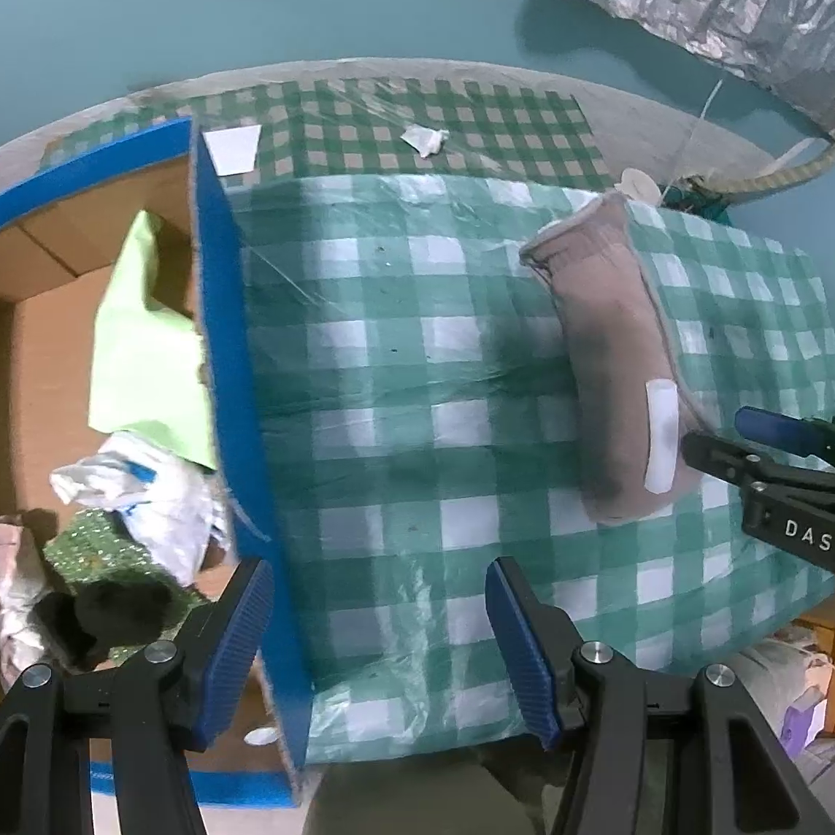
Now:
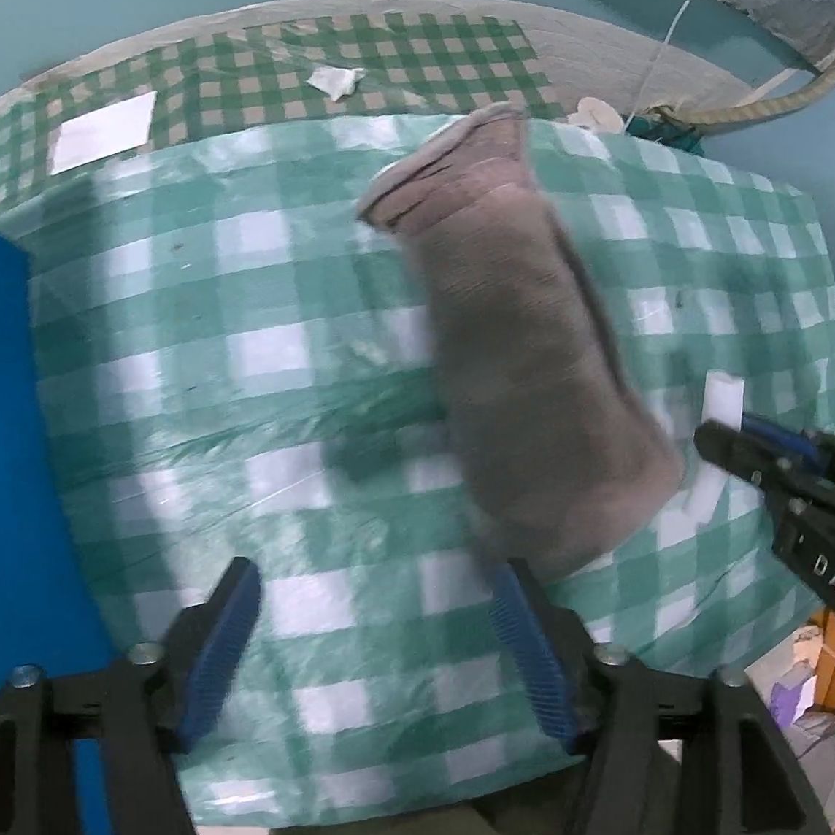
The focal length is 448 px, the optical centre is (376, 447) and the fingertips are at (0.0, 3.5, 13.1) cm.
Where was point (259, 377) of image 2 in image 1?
[444, 350]
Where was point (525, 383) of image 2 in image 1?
[626, 379]
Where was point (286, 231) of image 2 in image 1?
[461, 253]
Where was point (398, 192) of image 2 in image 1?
[553, 241]
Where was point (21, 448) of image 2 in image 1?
[246, 371]
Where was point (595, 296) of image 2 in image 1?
[663, 325]
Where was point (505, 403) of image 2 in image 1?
[613, 391]
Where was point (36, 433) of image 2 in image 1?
[247, 369]
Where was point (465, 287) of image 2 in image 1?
[589, 310]
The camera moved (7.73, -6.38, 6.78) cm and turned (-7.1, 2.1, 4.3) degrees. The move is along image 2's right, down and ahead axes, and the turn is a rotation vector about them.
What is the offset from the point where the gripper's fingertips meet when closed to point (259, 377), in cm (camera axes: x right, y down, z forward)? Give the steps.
Match in image 1: (444, 350)
Lens distortion: small
Without the rotation = (444, 350) rotated by (7.1, -2.1, -4.3) degrees = (420, 286)
Shift in x = 420 - 259 = 161 px
Pixels from centre = 420 - 376 = 44 px
Depth = (focal length × move right - pixels from centre × move ahead) / shift = (448 × 7.73 - 44 × 6.78) / 161 = (3463.04 - 298.32) / 161 = 3164.72 / 161 = 19.7 cm
Right of the camera ≈ -5.3 cm
Down from the camera ≈ -3.2 cm
Offset = (right, down, depth) - fingertips = (-5.3, -3.2, 19.7) - (0.0, 3.5, 13.1) = (-5.3, -6.7, 6.6) cm
Between the fingers? no
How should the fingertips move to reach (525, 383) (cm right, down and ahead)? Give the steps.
Match in image 1: (626, 379)
Lens distortion: too large to triangulate
Estimated depth ≈ 14.6 cm
Right of the camera ≈ 5.1 cm
Down from the camera ≈ -2.2 cm
Offset = (right, down, depth) - fingertips = (5.1, -2.2, 14.6) - (0.0, 3.5, 13.1) = (5.1, -5.7, 1.5) cm
Between the fingers? no
